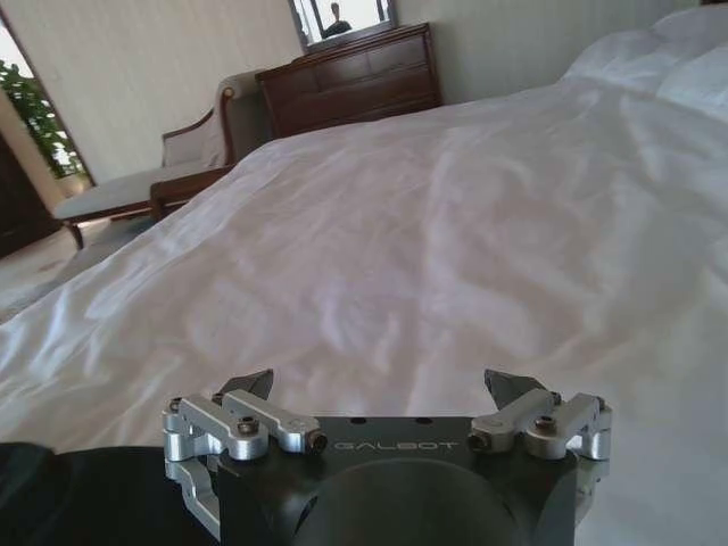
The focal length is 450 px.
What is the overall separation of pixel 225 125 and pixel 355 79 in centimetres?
88.4

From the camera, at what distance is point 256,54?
10.880 feet

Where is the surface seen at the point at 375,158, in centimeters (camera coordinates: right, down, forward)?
(3.6, -24.9, 94.7)

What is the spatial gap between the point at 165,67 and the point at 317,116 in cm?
150.0

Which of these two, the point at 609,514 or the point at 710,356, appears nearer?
the point at 609,514

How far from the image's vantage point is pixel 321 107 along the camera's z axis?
9.611 ft

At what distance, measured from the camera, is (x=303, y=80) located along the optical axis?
2.874 meters

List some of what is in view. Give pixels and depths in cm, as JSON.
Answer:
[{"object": "shirt", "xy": [67, 499], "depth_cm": 30.3}]

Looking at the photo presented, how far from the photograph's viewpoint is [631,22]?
9.021 ft

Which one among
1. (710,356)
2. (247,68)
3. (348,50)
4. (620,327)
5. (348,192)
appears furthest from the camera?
(247,68)

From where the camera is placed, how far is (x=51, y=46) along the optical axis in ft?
11.844

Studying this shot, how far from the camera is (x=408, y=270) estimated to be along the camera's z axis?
50.1cm

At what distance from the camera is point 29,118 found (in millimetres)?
4429

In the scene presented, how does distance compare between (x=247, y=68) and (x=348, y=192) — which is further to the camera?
(x=247, y=68)

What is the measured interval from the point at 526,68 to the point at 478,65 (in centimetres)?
32.0

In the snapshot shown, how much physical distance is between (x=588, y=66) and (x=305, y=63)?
6.717 ft

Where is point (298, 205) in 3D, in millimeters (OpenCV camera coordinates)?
(-111, -130, 820)

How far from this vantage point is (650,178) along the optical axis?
523 mm
